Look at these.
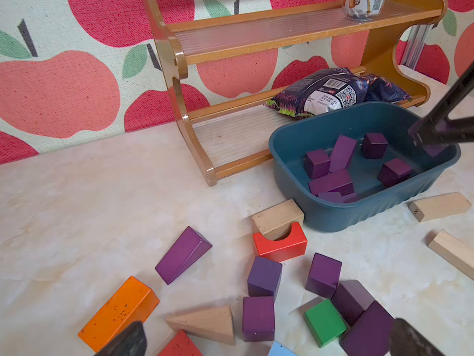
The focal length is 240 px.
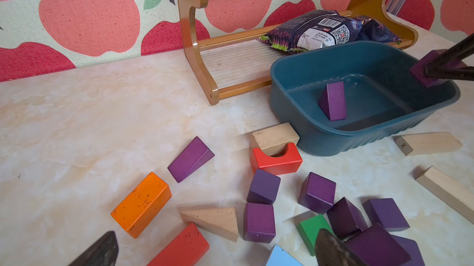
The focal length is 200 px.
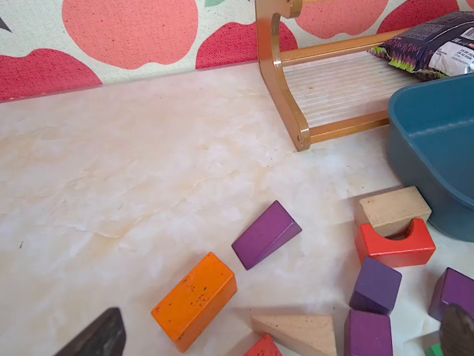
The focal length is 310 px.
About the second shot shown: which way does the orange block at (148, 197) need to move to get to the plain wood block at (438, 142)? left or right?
right
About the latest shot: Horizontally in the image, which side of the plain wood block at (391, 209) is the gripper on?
left
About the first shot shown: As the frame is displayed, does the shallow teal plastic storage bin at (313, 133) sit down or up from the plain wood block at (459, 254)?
up
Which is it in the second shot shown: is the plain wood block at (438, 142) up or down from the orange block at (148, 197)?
up
